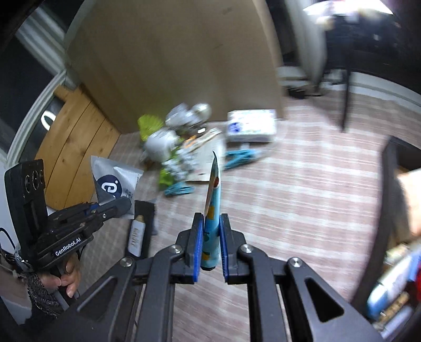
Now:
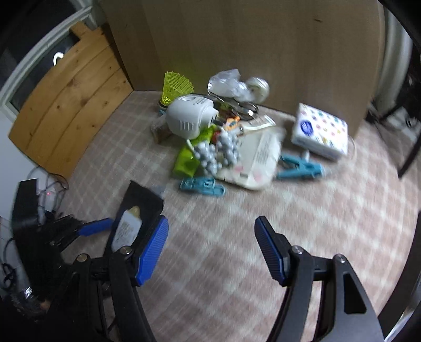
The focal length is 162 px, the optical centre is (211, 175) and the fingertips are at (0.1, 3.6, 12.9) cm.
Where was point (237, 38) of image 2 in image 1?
[176, 79]
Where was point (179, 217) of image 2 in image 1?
[168, 215]
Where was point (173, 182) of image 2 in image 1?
[161, 193]
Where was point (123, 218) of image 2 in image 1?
[132, 226]
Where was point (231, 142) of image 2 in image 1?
[187, 155]
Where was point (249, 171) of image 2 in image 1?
[205, 170]
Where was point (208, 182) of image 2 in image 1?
[181, 185]
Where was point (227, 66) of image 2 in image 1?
[177, 102]
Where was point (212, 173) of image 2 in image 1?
[181, 178]
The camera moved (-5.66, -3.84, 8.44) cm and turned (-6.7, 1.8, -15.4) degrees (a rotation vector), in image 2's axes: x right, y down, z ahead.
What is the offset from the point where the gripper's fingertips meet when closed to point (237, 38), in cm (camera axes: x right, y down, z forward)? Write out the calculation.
In image 1: (176, 79)
Lens distortion: too large to triangulate
Depth ≈ 16.2 cm
Right of the camera ≈ 3.7 cm
Down from the camera ≈ -19.3 cm
From the fingertips = (right, down, depth) − fingertips = (3.7, -19.3, 16.2) − (0.1, 3.6, 12.9) = (3.6, -22.9, 3.3) cm
Is that point where the fingertips would close? no
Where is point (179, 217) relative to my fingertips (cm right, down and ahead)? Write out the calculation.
In image 1: (168, 215)
Lens distortion: small
Corrected for the turn = (168, 215) rotated by (6.7, -1.8, 15.4) degrees = (157, 183)
Disparity in y = 183 − 217 = -34 px
Pixels from centre = 183 − 175 = 8 px
Depth = (focal length × move down − pixels from centre × move ahead) / disparity = (162 × (-3.84) − 8 × 8.44) / (-34) = (-622.08 − 67.52) / (-34) = -689.6 / (-34) = 20.3 cm
Right of the camera ≈ -4.2 cm
Down from the camera ≈ 5.5 cm
From the fingertips = (right, down, depth) − fingertips = (-4.2, 5.5, 20.3) − (0.1, 3.6, 12.9) = (-4.3, 1.9, 7.4) cm
Is that point where the fingertips would close? no
